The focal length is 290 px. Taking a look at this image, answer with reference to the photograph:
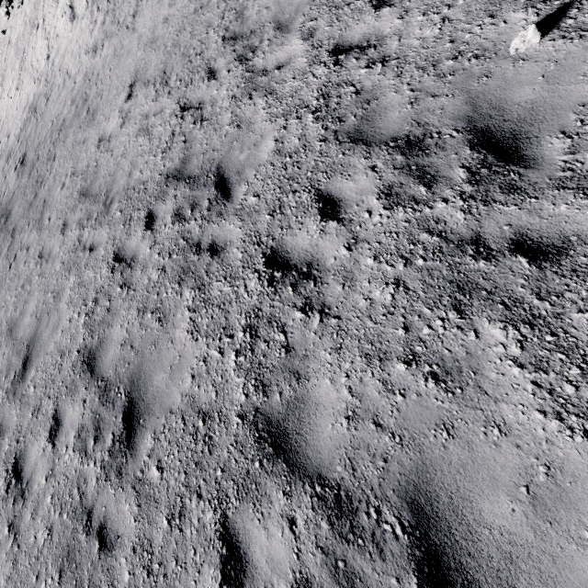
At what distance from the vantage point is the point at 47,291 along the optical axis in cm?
729

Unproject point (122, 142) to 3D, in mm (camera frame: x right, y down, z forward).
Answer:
(-4968, -4382, 8523)

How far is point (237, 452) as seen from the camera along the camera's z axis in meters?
3.29

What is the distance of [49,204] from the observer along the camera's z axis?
9.71 m

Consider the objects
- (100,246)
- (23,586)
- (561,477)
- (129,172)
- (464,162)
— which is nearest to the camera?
(561,477)

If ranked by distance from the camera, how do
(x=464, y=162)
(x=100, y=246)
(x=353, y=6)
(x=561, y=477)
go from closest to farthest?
(x=561, y=477) < (x=464, y=162) < (x=353, y=6) < (x=100, y=246)

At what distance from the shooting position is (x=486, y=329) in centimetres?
261

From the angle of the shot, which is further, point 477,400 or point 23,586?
point 23,586

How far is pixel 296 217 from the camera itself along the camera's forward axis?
167 inches

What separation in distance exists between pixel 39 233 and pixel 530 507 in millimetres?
12377

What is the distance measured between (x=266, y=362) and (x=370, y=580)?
83.2 inches

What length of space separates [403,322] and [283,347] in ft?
4.59

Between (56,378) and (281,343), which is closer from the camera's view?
(281,343)

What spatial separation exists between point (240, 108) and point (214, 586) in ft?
24.5

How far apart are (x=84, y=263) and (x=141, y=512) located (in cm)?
566

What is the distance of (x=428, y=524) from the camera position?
2.30 m

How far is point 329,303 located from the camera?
11.3 ft

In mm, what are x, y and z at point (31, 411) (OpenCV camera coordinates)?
(-4984, 2226, 5586)

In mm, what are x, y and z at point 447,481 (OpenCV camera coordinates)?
(1226, 1497, 2342)

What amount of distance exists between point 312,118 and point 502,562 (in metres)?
5.68

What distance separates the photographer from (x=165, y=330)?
4.66m

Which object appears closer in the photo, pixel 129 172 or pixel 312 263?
pixel 312 263

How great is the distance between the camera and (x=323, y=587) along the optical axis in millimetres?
2461
